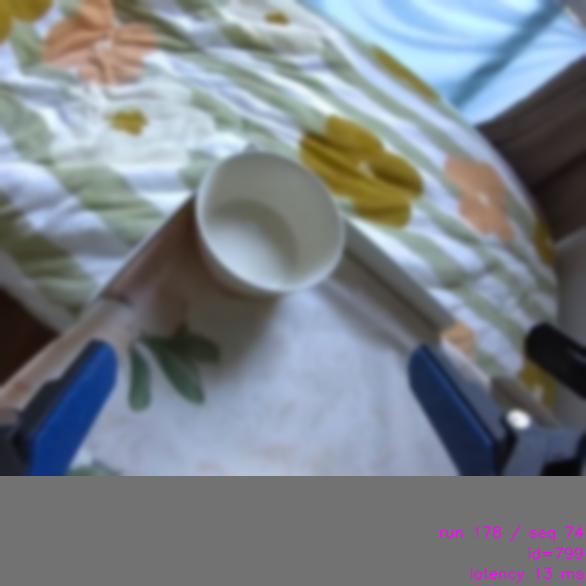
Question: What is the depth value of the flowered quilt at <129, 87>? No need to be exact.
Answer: 54 cm

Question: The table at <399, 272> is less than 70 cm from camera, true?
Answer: yes

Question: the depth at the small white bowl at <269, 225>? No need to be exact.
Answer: 30 cm

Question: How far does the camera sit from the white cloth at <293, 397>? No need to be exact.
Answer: 25 cm

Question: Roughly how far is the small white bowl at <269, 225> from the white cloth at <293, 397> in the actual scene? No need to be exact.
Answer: 14 cm

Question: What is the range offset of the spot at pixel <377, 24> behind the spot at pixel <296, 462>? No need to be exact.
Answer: 85 cm

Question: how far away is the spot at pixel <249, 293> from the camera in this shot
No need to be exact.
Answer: 25 cm

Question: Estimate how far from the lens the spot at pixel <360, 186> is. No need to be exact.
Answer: 66 cm

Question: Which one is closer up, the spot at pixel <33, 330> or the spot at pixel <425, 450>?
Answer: the spot at pixel <425, 450>

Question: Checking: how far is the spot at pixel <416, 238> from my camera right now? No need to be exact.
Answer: 67 cm

